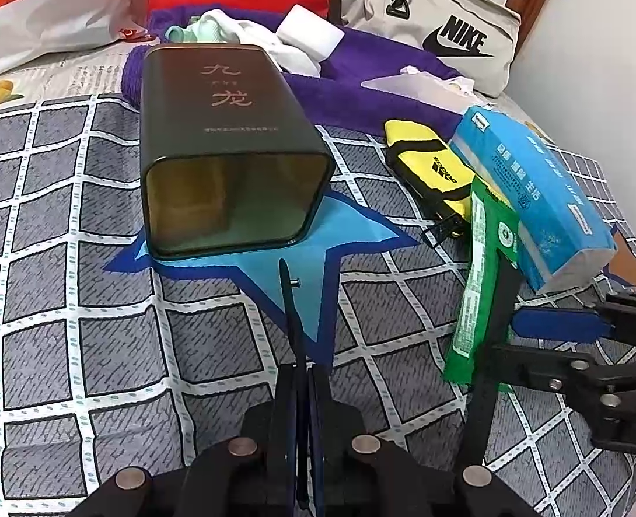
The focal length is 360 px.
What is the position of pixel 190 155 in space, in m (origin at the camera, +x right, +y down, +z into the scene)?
(-0.045, -0.038, 0.120)

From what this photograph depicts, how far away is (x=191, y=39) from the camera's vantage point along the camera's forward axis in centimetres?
23.7

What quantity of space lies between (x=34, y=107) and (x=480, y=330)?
312mm

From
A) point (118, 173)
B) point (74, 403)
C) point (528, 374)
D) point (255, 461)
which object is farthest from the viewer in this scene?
point (118, 173)

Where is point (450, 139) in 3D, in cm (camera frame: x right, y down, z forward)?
(12.0, -10.9, 29.8)

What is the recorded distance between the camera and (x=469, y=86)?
0.362 meters

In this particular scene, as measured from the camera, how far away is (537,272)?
22.3cm

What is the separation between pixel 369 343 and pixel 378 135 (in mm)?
188

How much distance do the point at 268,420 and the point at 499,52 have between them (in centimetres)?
62.6

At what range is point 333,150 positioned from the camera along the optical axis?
0.248 meters

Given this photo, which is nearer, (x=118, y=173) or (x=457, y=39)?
(x=118, y=173)

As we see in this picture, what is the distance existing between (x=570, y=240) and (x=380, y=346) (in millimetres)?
151

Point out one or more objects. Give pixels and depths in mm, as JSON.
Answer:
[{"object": "grey checked cover", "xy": [13, 321], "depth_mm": 114}]

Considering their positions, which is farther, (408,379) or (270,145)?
(408,379)

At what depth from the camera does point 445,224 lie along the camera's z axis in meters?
0.223

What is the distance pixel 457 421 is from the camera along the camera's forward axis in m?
0.149

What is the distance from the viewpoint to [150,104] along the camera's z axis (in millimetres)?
136

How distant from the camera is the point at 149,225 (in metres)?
0.141
